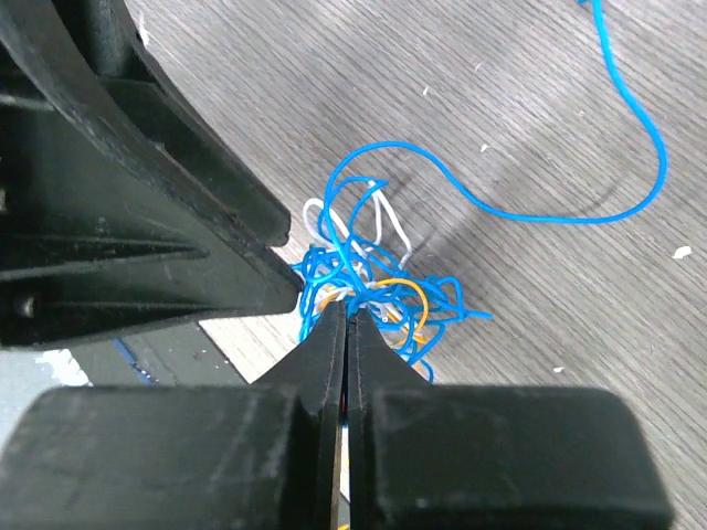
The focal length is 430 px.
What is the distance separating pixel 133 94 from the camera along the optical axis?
13.0 cm

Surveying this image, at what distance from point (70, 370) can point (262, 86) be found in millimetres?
241

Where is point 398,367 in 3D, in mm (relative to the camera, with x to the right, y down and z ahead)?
(9, 22, 92)

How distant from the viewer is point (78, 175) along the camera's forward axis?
0.10 meters

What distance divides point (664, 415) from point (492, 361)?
0.211 ft

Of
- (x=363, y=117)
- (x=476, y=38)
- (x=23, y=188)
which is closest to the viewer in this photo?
(x=23, y=188)

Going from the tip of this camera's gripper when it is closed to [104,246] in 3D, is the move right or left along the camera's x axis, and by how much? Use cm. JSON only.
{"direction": "left", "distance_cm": 6.0}

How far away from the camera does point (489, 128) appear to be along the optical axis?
0.17 m

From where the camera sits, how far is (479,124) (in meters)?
0.17

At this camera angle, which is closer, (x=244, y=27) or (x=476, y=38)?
(x=476, y=38)

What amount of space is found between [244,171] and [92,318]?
0.235ft

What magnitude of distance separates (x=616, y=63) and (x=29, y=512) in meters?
0.19

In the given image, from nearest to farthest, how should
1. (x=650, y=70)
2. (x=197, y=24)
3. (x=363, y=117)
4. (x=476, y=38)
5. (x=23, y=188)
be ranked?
(x=23, y=188) → (x=650, y=70) → (x=476, y=38) → (x=363, y=117) → (x=197, y=24)

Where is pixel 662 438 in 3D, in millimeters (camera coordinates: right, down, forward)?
(117, 66, 162)

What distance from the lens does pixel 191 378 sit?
25.8cm

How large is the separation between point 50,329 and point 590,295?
0.584ft

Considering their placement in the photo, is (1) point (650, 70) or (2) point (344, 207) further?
(2) point (344, 207)

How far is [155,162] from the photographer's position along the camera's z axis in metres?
0.10

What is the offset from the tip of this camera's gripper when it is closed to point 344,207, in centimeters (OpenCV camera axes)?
(-0.2, -4.5, 5.4)

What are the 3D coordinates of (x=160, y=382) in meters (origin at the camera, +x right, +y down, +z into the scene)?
(-0.121, 0.074, 0.268)

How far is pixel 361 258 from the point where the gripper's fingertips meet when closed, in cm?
4.7

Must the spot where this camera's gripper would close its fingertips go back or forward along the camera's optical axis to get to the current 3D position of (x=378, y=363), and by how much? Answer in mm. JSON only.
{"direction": "back", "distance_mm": 56}

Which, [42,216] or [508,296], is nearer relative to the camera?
[42,216]

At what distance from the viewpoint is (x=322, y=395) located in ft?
0.24

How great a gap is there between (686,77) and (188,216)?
0.548ft

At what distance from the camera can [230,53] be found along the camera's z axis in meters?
0.22

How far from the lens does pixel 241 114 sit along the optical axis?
0.719ft
